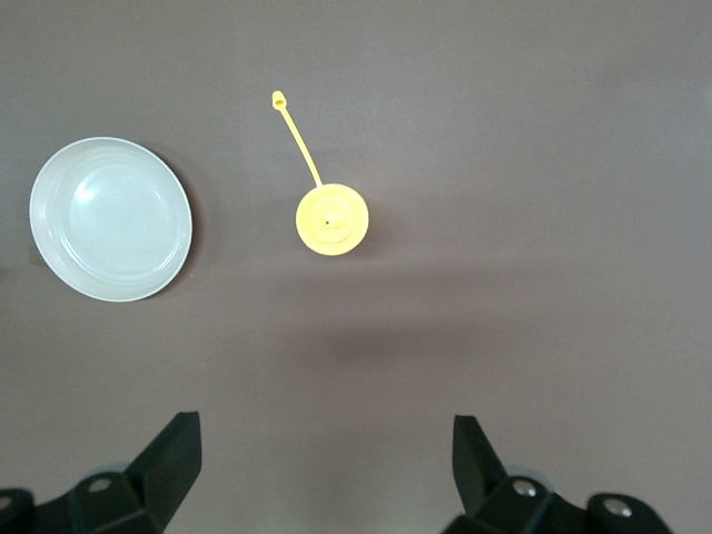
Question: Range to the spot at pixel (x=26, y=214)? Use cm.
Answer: 54.1

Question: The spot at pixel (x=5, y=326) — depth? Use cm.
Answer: 56.6

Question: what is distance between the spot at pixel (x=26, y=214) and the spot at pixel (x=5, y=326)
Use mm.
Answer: 156

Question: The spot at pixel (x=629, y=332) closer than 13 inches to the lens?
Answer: No

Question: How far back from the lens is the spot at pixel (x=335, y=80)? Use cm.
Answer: 50.6

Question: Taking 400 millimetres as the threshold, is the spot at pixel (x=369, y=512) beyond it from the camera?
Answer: Yes

